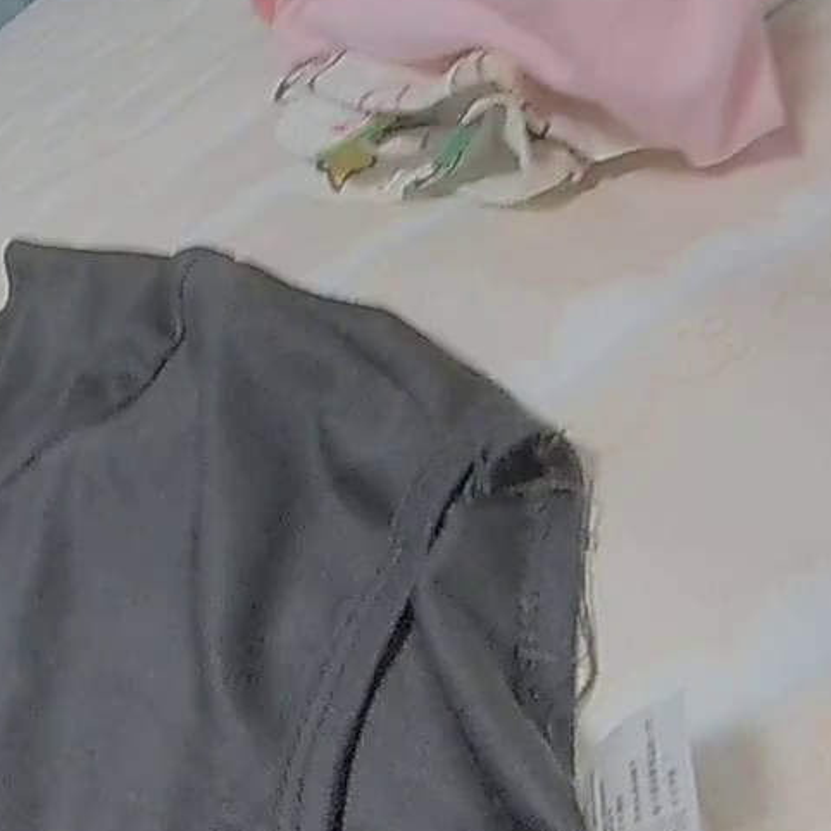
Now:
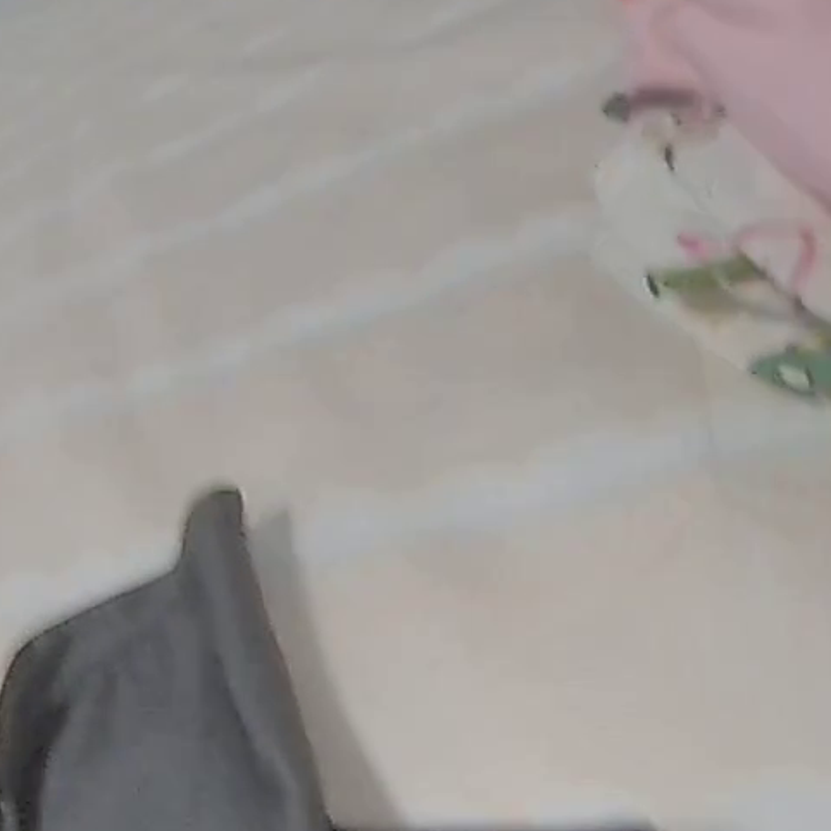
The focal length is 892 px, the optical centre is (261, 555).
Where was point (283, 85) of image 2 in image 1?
[50, 197]
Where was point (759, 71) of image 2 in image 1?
[353, 11]
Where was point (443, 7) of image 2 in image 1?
[162, 105]
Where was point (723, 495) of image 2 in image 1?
[406, 263]
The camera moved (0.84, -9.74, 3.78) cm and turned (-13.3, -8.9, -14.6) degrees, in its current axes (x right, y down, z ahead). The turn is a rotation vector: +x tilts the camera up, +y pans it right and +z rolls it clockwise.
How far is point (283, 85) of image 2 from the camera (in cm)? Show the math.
Match in image 1: (50, 197)
Lens distortion: too large to triangulate
Depth ≈ 35.6 cm
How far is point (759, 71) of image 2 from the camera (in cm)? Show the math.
Match in image 1: (353, 11)
Lens distortion: too large to triangulate
Depth ≈ 14.7 cm
